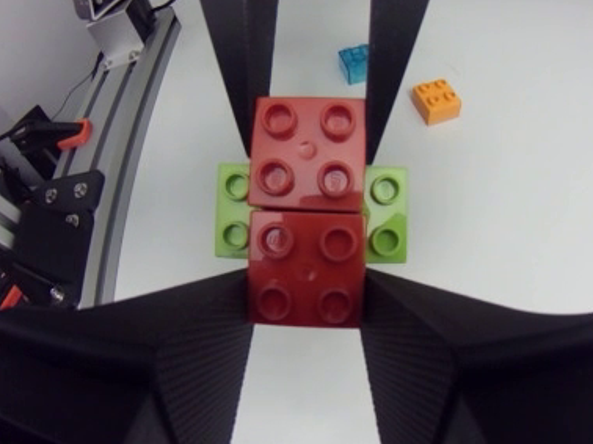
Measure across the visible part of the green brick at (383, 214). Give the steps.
True size ≈ 1.2 cm
Edges: (366, 214), (407, 214)
Apparent size = 407 − 366 = 41 px
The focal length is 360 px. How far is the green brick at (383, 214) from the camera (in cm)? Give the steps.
Distance = focal length × true size ÷ apparent size = 360 × 1.2 ÷ 41 = 10.5 cm
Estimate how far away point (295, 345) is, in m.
0.21
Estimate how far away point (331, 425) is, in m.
0.18
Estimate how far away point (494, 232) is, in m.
0.23
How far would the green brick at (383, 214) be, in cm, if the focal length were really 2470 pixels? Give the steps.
Distance = focal length × true size ÷ apparent size = 2470 × 1.2 ÷ 41 = 72.3 cm
